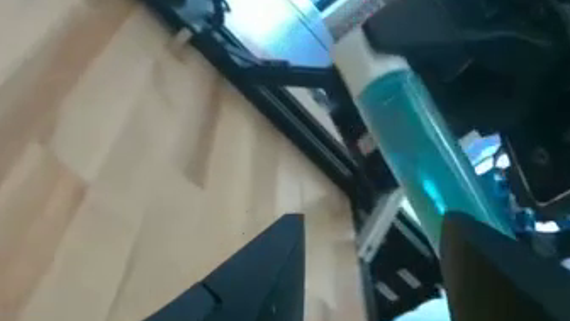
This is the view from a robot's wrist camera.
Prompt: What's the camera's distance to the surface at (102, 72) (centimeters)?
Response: approximately 46.0 centimetres

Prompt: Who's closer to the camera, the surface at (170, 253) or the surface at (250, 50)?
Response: the surface at (170, 253)

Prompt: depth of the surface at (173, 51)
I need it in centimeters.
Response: approximately 58.5 centimetres

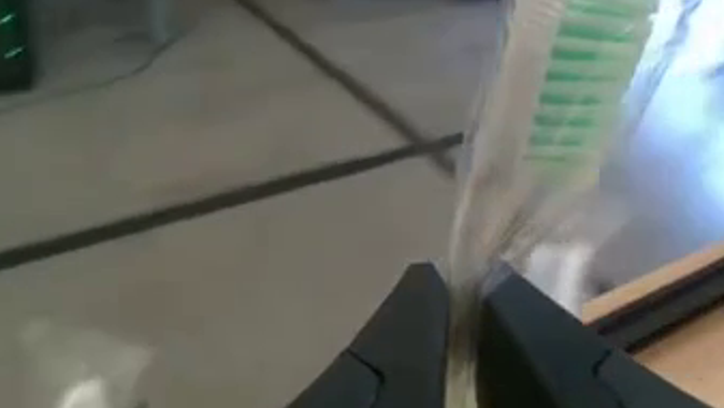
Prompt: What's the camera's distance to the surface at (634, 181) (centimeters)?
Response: approximately 226.6 centimetres

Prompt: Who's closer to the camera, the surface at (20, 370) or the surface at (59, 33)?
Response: the surface at (20, 370)

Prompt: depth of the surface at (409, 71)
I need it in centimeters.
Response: approximately 293.3 centimetres

